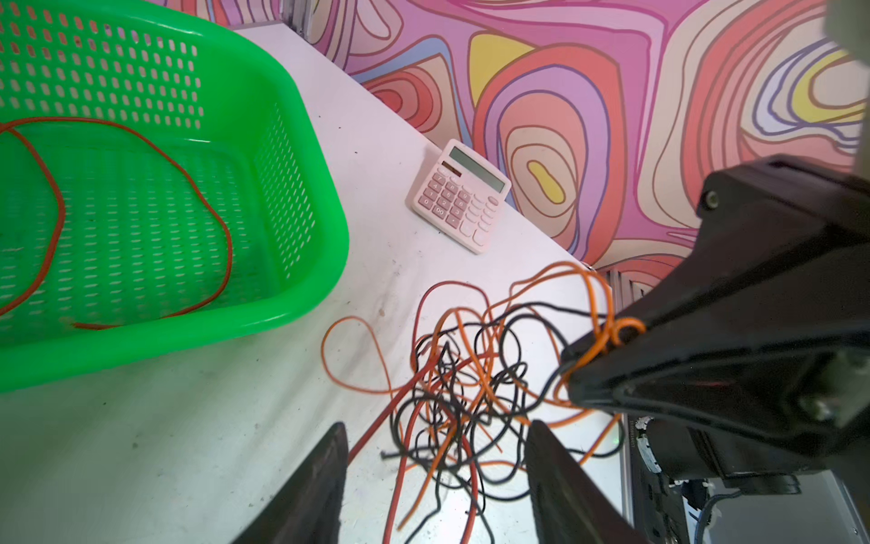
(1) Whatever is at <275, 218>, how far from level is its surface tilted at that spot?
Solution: 76 deg
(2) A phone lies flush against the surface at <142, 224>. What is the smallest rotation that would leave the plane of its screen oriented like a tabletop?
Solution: 2 deg
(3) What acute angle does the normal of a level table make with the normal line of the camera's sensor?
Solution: 44 deg
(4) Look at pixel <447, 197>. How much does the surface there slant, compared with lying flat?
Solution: 8 deg
